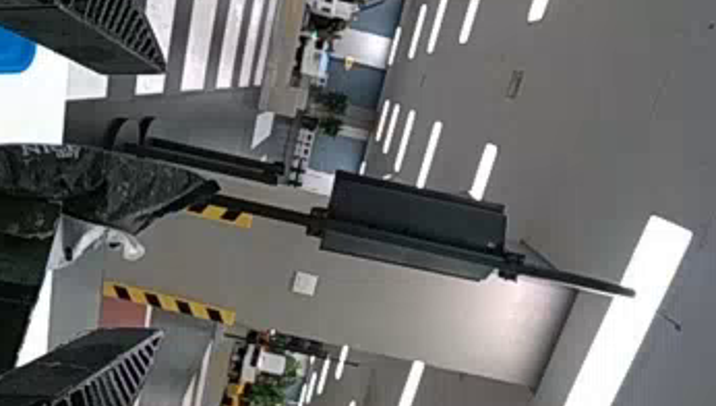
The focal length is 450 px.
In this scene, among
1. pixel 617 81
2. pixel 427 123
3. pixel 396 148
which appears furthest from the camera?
pixel 396 148

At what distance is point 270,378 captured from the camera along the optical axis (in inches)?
320.48

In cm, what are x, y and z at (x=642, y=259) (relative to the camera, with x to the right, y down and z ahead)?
(130.7, 26.3, 214.6)

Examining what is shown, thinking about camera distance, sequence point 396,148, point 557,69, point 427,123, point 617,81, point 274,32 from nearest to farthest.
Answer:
point 617,81, point 557,69, point 274,32, point 427,123, point 396,148

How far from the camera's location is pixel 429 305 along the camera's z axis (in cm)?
254.5

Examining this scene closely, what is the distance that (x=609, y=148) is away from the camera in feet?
8.460

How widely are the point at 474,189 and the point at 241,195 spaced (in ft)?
8.526

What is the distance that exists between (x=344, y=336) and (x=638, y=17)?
2.441m

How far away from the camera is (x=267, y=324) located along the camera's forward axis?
100.00 inches

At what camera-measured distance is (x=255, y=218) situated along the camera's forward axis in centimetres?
238.0

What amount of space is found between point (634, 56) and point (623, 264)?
1.158 m

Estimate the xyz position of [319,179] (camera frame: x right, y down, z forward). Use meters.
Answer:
(-0.939, -0.573, 10.733)

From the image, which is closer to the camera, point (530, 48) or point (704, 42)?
point (704, 42)

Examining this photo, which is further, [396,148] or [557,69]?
[396,148]

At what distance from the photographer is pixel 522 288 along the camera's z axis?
8.340 feet

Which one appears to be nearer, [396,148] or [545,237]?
[545,237]

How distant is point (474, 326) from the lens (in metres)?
2.586

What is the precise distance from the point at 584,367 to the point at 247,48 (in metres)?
3.959

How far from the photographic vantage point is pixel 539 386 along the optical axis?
8.856 feet

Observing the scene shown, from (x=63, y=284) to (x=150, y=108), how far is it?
3.570ft

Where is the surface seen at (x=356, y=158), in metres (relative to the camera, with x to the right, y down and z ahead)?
(-0.047, -1.060, 10.684)

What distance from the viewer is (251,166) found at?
104.12 inches

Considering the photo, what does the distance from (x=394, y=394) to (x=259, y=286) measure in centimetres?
341.8
